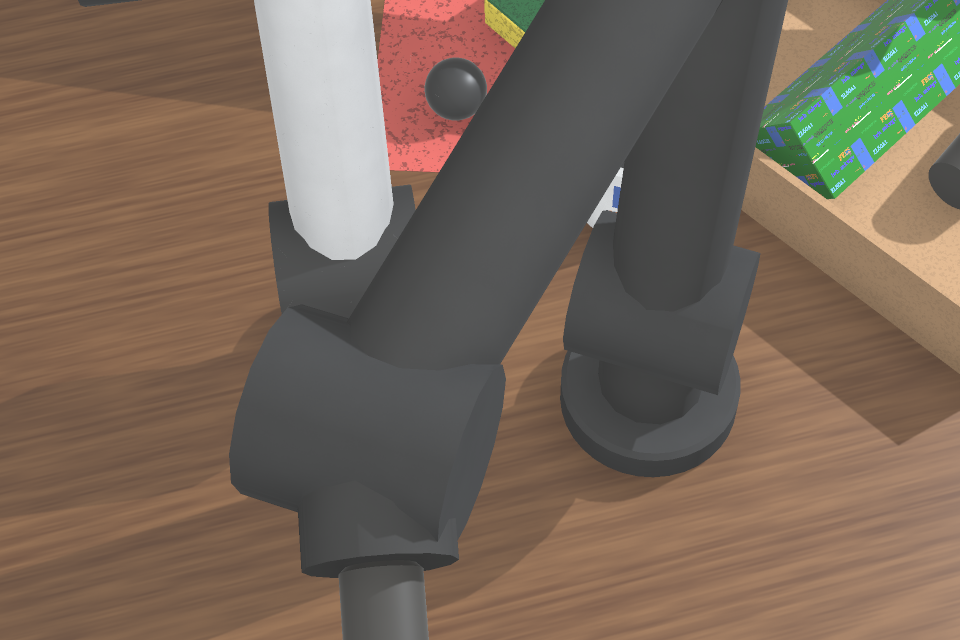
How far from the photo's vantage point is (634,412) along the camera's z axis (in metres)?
1.255

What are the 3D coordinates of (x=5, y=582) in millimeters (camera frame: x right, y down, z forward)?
(-344, 190, 1245)

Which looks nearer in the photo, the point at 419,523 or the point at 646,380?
the point at 419,523

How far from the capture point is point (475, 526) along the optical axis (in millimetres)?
1262

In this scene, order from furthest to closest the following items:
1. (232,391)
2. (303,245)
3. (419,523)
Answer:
1. (232,391)
2. (303,245)
3. (419,523)

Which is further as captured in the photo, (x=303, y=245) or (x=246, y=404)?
(x=303, y=245)

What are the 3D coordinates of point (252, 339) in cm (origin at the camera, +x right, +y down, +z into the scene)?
(-17.9, 1.5, 134.9)

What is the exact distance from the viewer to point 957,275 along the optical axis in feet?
4.481

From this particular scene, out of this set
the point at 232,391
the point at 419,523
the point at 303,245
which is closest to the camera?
the point at 419,523

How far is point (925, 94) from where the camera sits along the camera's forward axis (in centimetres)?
138.5

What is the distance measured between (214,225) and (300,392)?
1.951ft

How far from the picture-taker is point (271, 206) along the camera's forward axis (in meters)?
1.206

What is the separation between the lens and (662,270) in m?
1.113

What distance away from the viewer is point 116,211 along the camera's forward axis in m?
1.415

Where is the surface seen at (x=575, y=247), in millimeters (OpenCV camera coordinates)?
(77, -59, 1390)

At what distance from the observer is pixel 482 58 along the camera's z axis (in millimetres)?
1494

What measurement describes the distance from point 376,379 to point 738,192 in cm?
33.6

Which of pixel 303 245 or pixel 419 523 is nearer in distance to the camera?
pixel 419 523

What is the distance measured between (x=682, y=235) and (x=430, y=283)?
28.5cm

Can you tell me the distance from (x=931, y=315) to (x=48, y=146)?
0.737 meters

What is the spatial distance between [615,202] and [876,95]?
226mm

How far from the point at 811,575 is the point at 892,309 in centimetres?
23.0

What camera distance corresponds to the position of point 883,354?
1.333 meters
